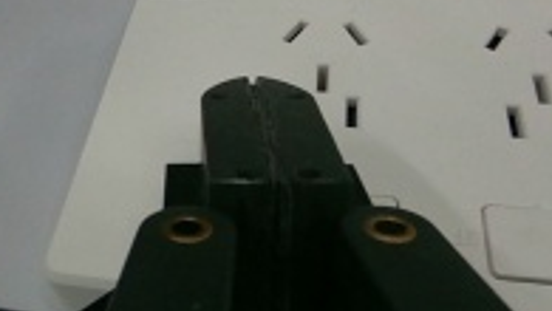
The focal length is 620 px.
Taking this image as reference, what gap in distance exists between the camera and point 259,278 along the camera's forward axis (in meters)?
0.083

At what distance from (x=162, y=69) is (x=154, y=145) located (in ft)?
0.070

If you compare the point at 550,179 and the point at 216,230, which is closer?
the point at 216,230

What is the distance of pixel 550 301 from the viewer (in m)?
0.106

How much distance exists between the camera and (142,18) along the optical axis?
148 mm

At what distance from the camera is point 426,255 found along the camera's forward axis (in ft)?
0.230

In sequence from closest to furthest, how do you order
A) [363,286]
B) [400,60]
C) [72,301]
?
[363,286], [72,301], [400,60]

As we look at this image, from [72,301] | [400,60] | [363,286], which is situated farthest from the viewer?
[400,60]

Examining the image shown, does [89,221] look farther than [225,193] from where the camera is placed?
Yes

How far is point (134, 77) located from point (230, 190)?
67 mm

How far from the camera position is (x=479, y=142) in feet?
0.406

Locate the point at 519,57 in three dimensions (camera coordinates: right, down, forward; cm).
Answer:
(5.1, -2.1, 13.6)

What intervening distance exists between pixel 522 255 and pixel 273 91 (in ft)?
0.163

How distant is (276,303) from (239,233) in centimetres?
1.1

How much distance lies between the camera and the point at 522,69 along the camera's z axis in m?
0.134

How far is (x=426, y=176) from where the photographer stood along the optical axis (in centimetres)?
12.0

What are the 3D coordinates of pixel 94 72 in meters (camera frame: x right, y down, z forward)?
(-0.052, -0.024, 0.171)

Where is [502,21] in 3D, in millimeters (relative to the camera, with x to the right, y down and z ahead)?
(50, -31, 143)

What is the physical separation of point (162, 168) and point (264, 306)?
0.046 metres

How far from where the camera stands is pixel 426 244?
7.2cm

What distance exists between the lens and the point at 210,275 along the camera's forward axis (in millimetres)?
65

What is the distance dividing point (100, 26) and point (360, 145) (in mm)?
98
